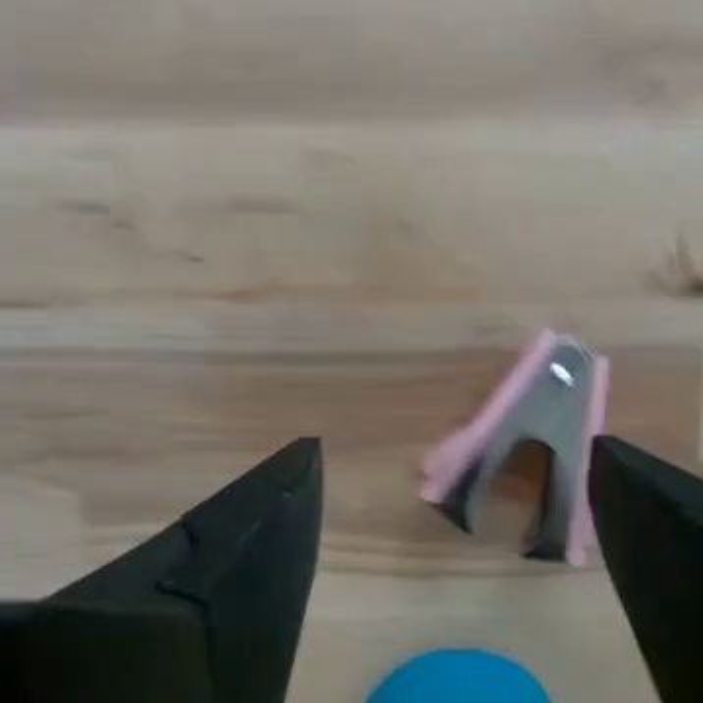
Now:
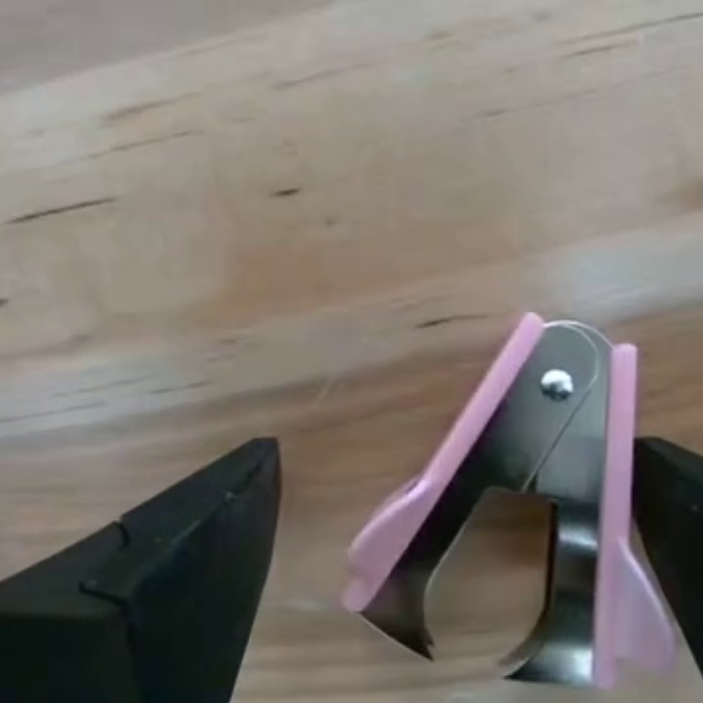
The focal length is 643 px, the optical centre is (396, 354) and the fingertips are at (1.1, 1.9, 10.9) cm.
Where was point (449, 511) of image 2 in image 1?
[489, 449]
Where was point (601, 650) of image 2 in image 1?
[574, 542]
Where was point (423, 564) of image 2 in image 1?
[469, 479]
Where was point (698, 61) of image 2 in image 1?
[668, 204]
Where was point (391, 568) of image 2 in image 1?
[453, 481]
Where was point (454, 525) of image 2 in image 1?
[491, 458]
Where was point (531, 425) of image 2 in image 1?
[536, 399]
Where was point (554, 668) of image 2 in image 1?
[551, 554]
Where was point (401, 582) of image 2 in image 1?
[457, 488]
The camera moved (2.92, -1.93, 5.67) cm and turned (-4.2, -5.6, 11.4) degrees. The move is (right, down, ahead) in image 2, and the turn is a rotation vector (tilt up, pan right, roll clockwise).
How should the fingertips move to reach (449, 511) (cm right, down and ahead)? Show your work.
Same point in image 1: (489, 449)
Lens distortion: small
With the camera's turn undone = (489, 449) rotated by (4.2, 5.6, -11.4) degrees = (566, 376)
Disparity in y = 376 − 511 = -135 px
Pixels from centre = 376 − 354 = 22 px
Depth = (focal length × move down − pixels from centre × move ahead) / disparity = (643 × (-1.93) − 22 × 5.67) / (-135) = (-1240.99 − 124.74) / (-135) = -1365.73 / (-135) = 10.1 cm
Right of the camera = (x − centre x) × depth / focal length = (449 − 396) × 10.1 / 643 = 0.8 cm
Down from the camera = (y − centre y) × depth / focal length = (511 − 354) × 10.1 / 643 = 2.5 cm
From the fingertips = (right, down, depth) − fingertips = (0.8, 2.5, 10.1) − (1.1, 1.9, 10.9) = (-0.3, 0.6, -0.8) cm
Between the fingers? yes
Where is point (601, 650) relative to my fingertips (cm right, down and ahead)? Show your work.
Same point in image 1: (574, 542)
Lens distortion: small
With the camera's turn undone = (574, 542) rotated by (4.2, 5.6, -11.4) degrees = (670, 452)
Disparity in y = 452 − 650 = -198 px
Pixels from centre = 452 − 354 = 98 px
Depth = (focal length × move down − pixels from centre × move ahead) / disparity = (643 × (-1.93) − 98 × 5.67) / (-198) = (-1240.99 − 555.66) / (-198) = -1796.65 / (-198) = 9.1 cm
Right of the camera = (x − centre x) × depth / focal length = (601 − 396) × 9.1 / 643 = 2.9 cm
Down from the camera = (y − centre y) × depth / focal length = (650 − 354) × 9.1 / 643 = 4.2 cm
From the fingertips = (right, down, depth) − fingertips = (2.9, 4.2, 9.1) − (1.1, 1.9, 10.9) = (1.8, 2.3, -1.8) cm
Between the fingers? maybe
